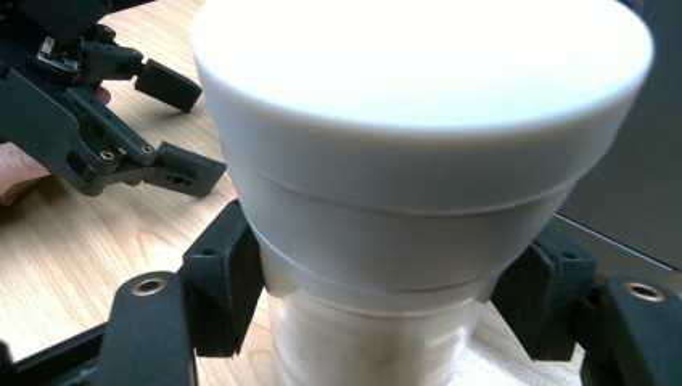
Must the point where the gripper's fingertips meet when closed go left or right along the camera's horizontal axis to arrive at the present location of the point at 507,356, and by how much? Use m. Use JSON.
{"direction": "right", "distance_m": 0.040}

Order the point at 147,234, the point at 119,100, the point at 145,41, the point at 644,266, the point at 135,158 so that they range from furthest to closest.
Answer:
the point at 145,41 > the point at 119,100 > the point at 147,234 > the point at 135,158 > the point at 644,266

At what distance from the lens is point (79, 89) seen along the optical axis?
135mm

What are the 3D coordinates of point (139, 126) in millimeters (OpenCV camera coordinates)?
(-122, -41, 212)

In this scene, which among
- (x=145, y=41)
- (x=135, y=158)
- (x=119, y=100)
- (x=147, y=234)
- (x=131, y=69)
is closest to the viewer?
(x=135, y=158)

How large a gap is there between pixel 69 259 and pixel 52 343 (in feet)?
0.119

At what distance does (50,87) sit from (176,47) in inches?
7.97

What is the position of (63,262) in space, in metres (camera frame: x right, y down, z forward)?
(-0.112, 0.028, 0.141)

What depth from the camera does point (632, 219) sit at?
95 millimetres

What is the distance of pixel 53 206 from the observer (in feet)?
0.531

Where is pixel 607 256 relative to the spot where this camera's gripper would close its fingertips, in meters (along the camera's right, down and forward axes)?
(0.072, 0.011, -0.008)

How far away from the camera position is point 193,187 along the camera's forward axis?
0.151m

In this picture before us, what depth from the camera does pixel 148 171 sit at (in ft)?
0.436

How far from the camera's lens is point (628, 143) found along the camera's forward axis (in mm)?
89

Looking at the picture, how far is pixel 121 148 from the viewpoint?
0.126m

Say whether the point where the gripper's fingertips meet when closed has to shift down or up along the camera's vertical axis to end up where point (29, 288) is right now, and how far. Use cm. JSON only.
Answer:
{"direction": "down", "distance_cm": 2.8}

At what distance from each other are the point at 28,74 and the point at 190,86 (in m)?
0.101

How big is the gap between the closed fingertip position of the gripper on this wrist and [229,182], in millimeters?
88

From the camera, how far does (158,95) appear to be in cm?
20.8

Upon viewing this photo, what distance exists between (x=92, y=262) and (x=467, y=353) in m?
0.145

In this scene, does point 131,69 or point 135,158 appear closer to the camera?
point 135,158

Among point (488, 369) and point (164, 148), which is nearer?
point (488, 369)

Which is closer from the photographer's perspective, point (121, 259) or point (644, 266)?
point (644, 266)

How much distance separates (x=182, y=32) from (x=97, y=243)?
0.800 ft

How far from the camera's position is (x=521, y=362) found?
0.101m

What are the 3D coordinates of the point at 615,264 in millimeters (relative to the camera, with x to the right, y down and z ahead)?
(83, 21, 104)
